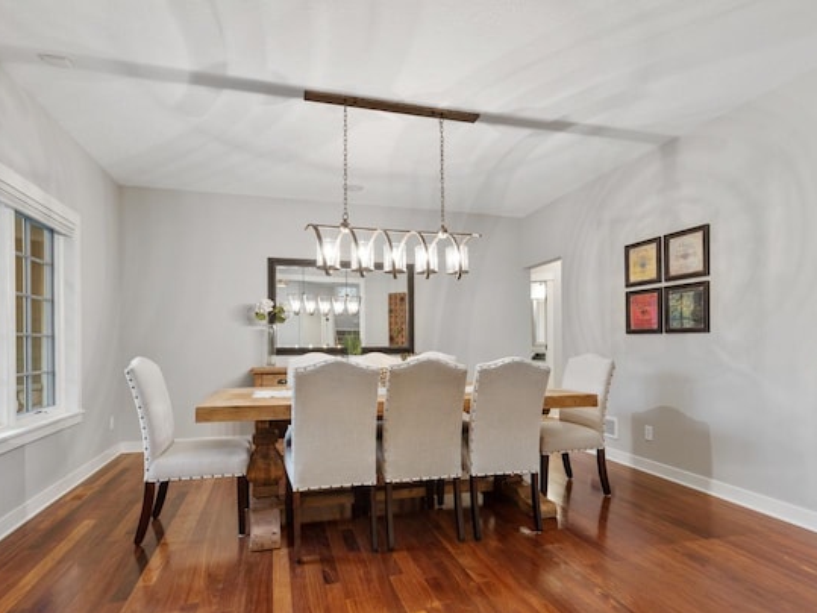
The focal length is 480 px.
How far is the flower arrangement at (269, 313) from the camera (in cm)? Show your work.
Edge pixels: (253, 314), (289, 314)
True span ≈ 36.1 cm
Span in the image = 289 - 253 = 36 px
Distance from the camera = focal length * true span / span in the image = 480 * 36.1 / 36 = 481.3 cm
